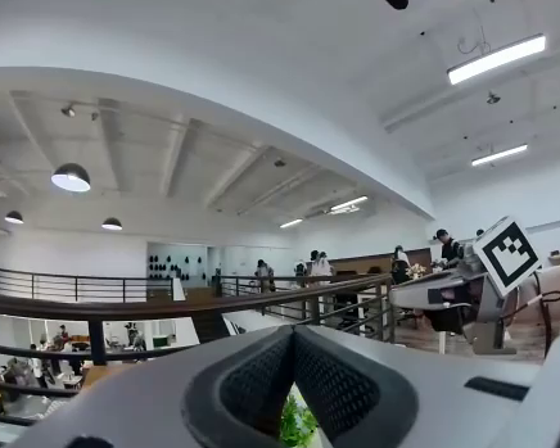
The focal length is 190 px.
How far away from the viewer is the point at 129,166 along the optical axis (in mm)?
3941

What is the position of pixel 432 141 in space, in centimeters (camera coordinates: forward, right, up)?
(315.7, 308.0, 173.3)

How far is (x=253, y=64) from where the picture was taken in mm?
1389

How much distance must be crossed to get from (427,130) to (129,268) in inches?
302.50

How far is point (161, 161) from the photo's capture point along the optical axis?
404.5 cm

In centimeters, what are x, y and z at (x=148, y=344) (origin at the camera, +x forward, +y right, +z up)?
(456.0, -393.2, -348.6)

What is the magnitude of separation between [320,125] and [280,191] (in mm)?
3550

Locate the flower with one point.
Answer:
(297,422)

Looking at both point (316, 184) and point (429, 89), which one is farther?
point (316, 184)

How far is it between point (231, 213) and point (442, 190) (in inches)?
243.98

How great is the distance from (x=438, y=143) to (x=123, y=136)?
6.287 m

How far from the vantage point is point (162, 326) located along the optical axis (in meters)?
5.026

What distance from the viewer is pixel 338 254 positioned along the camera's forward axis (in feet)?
18.496

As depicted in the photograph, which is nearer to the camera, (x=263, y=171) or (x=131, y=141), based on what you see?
(x=131, y=141)

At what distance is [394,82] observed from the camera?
86.01 inches

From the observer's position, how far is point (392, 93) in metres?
2.372

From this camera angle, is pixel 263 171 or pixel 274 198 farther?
pixel 274 198

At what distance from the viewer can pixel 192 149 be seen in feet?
12.460
